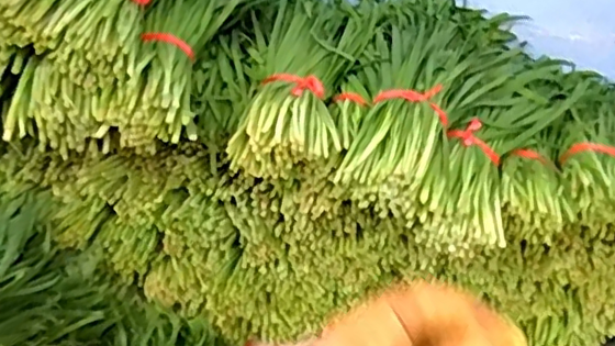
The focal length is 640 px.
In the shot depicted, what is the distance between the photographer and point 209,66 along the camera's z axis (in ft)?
2.593

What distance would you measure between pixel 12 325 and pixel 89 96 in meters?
0.299

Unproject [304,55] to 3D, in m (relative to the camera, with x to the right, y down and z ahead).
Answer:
(-0.003, -0.150, 0.815)

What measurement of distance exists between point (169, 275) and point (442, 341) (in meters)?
0.654

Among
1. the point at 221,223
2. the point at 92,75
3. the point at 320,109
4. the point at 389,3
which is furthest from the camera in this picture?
the point at 389,3

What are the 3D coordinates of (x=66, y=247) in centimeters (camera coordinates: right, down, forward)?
(-31.9, 9.9, 85.5)

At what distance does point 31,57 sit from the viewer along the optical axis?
0.687m

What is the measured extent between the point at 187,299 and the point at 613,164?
585mm

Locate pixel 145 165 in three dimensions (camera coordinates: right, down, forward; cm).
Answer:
(-21.4, -1.0, 84.8)

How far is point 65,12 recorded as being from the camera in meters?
0.656

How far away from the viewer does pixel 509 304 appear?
2.899 ft

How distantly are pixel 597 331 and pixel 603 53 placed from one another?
0.439 metres

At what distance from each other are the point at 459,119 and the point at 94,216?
19.32 inches

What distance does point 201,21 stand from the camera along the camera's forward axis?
78.6 cm

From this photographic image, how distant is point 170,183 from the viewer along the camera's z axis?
0.861 m

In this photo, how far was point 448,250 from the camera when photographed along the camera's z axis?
29.30 inches

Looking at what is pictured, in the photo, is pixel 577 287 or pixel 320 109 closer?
pixel 320 109

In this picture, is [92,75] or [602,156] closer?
[92,75]

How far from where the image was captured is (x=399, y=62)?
775 millimetres

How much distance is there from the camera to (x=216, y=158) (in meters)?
0.788

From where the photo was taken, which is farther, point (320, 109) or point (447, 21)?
point (447, 21)

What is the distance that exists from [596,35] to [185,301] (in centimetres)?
75.0

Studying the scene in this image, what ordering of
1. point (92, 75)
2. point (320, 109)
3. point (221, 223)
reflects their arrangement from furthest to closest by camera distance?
point (221, 223) → point (320, 109) → point (92, 75)
